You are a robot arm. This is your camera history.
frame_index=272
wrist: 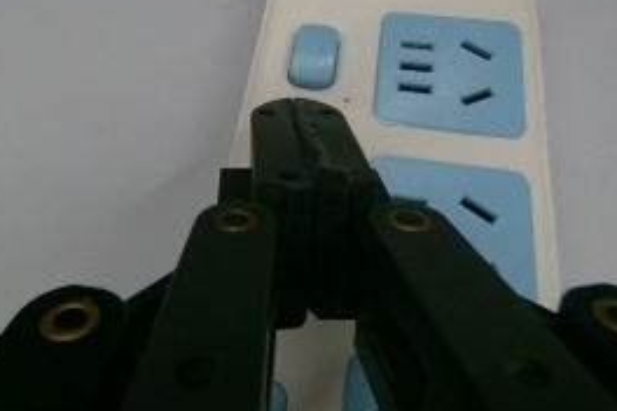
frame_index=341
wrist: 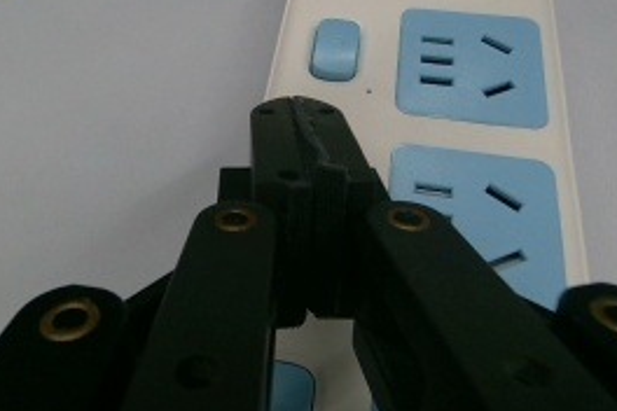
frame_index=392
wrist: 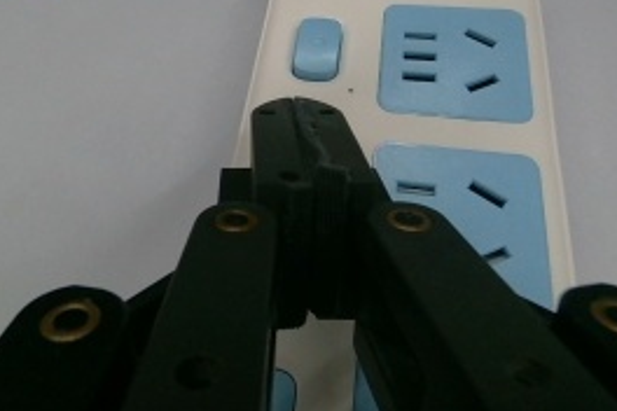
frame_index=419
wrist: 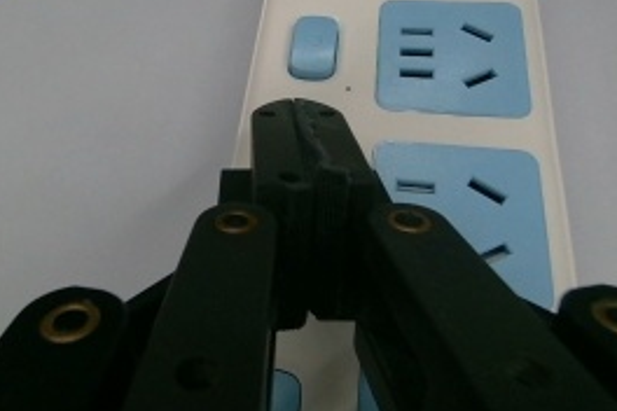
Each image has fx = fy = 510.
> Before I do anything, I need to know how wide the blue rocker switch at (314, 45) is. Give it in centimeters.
1.2
